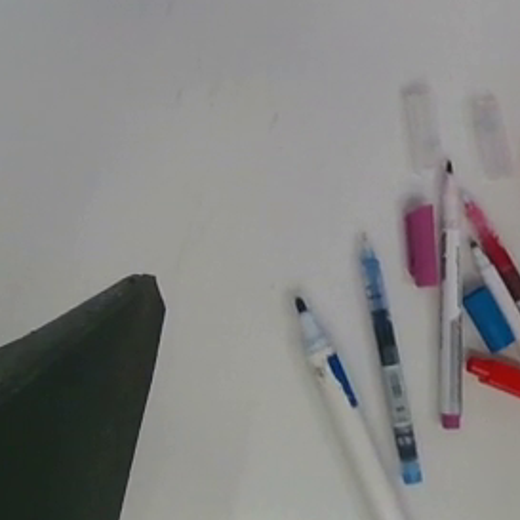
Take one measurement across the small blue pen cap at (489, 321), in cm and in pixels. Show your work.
Real size: about 3.3 cm
Edges: (472, 290), (504, 348)
Size in pixels = sqrt((504 - 472)^2 + (348 - 290)^2) = 66 px
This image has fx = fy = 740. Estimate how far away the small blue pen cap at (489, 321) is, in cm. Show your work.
Depth = focal length * real size / size in pixels = 740 * 3.3 / 66 = 37.0 cm
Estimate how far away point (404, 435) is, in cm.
35.9
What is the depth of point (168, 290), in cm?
35.3
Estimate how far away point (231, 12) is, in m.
0.379
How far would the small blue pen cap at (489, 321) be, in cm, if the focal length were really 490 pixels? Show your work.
Depth = focal length * real size / size in pixels = 490 * 3.3 / 66 = 24.5 cm
